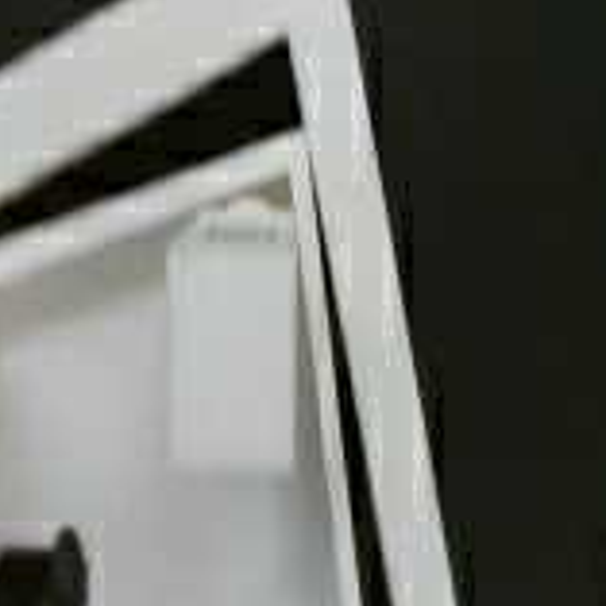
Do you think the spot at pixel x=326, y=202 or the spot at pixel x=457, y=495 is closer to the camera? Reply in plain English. The spot at pixel x=326, y=202 is in front.
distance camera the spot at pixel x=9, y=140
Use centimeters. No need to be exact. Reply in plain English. I'd estimate 20 cm.
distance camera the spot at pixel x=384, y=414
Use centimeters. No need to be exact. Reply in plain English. The depth is 21 cm.
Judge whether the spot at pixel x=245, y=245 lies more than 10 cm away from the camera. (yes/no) Yes.
